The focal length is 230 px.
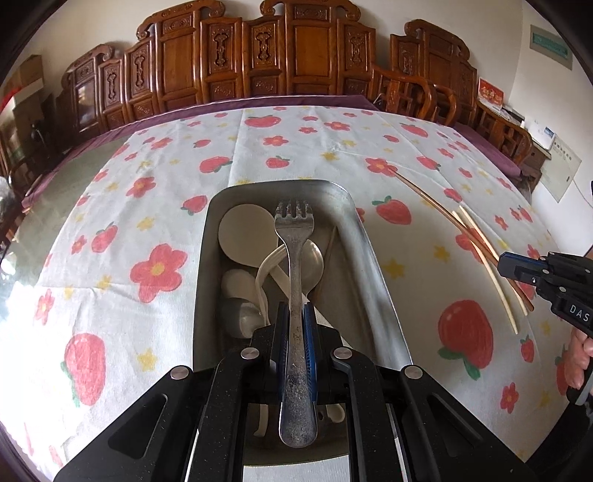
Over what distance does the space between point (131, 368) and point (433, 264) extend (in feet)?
1.029

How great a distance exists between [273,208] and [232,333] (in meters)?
0.121

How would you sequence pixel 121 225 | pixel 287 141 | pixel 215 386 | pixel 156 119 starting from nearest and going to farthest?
pixel 215 386 < pixel 121 225 < pixel 287 141 < pixel 156 119

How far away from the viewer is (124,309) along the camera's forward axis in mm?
172

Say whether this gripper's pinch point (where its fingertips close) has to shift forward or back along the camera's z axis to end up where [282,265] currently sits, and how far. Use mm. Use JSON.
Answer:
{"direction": "forward", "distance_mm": 38}

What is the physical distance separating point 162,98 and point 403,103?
120.0 centimetres

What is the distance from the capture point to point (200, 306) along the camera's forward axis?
0.429 feet

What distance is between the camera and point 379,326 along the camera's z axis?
0.491 feet

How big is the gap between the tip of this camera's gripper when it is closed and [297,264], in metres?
0.028

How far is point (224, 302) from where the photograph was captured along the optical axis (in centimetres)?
17.4

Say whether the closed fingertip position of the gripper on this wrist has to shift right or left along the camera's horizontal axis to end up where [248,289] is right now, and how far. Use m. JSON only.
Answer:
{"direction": "left", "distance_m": 0.037}

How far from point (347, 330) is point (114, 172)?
1.597ft

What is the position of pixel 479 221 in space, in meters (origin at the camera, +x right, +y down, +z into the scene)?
(0.282, -0.048, 0.266)

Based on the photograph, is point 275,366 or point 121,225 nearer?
point 275,366

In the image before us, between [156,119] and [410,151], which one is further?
[156,119]

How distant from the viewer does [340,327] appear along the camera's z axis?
0.175 metres

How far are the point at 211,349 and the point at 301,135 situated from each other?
382mm

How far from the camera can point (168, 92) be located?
854 millimetres

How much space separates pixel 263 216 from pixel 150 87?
1.304 m

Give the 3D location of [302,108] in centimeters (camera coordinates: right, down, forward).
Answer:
(1.6, -36.5, 49.6)

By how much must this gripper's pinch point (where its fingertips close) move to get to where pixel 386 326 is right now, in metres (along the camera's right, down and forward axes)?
(0.060, 0.014, 0.008)

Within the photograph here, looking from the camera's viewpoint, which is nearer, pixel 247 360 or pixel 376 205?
pixel 247 360

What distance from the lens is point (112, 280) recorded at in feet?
0.622

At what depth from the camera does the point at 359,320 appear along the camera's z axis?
17.9cm

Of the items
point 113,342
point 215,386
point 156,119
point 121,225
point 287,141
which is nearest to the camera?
point 215,386

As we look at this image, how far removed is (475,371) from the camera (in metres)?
0.141

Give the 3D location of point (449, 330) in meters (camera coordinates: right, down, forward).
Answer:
(0.144, 0.073, 0.169)
